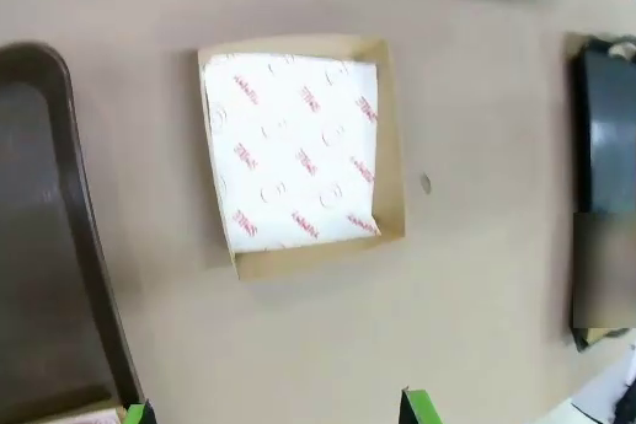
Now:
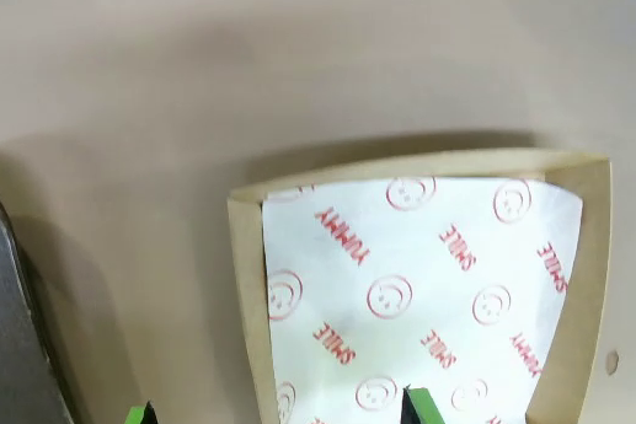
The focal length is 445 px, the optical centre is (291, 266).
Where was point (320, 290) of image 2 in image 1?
[235, 120]
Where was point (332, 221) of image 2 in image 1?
[241, 81]
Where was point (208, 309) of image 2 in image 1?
[170, 136]
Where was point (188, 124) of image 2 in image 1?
[162, 31]
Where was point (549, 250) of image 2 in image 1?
[363, 101]
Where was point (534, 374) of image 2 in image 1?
[369, 182]
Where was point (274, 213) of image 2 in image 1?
[211, 75]
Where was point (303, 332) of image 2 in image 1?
[228, 146]
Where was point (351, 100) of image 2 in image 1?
[247, 21]
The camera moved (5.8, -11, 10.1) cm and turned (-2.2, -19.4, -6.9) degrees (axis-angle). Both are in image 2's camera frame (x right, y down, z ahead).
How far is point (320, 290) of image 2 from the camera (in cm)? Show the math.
In image 1: (235, 120)
Lens distortion: small
Without the rotation = (235, 120) rotated by (2.2, 19.4, 6.9) degrees = (407, 101)
Parallax in y = 101 - 290 = -189 px
Pixels from centre = 101 - 266 = -165 px
Depth = (focal length · move down - pixels from centre · move ahead) / parallax = (445 · (-11) - (-165) · 10.1) / (-189) = (-4895 - (-1666.5)) / (-189) = -3228.5 / (-189) = 17.1 cm
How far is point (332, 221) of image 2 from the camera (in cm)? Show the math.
In image 1: (241, 81)
Lens distortion: too large to triangulate
Depth ≈ 15.2 cm
